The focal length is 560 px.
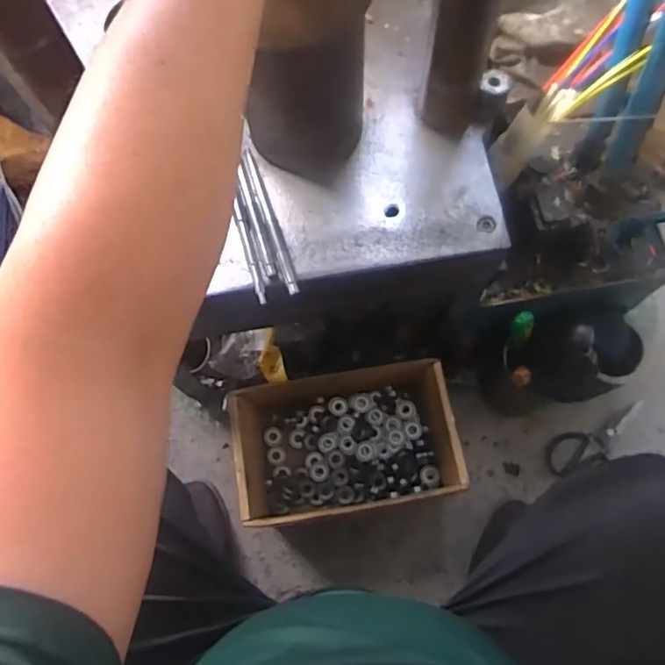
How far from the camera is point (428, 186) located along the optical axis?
626mm

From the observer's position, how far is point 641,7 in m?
0.536

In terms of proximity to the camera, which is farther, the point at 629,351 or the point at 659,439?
the point at 659,439

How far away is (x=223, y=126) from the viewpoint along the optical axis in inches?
11.35

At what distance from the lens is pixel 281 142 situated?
0.594m

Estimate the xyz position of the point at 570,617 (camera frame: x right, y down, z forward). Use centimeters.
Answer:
(22.1, 26.5, 52.0)

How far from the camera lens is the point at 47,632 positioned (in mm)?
208

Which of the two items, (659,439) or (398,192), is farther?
(659,439)

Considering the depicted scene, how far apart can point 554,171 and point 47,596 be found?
0.707 metres

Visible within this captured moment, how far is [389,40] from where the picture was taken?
68.5 cm

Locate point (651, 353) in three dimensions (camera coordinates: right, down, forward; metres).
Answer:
(0.564, 0.038, 0.990)

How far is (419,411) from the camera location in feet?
2.998

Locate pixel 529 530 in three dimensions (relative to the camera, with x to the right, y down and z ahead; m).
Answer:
(0.197, 0.198, 0.561)

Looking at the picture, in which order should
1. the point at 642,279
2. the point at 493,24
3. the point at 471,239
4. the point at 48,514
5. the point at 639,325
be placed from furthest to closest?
the point at 639,325
the point at 642,279
the point at 471,239
the point at 493,24
the point at 48,514

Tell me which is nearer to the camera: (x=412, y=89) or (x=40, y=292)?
(x=40, y=292)

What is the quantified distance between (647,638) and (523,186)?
506 millimetres

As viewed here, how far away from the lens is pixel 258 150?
63.5cm

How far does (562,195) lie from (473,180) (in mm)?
155

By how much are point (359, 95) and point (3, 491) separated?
0.514 m

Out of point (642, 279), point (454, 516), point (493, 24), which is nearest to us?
point (493, 24)

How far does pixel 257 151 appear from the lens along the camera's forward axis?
2.085 feet

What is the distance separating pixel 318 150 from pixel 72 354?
43.3 centimetres

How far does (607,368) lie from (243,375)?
0.561 metres
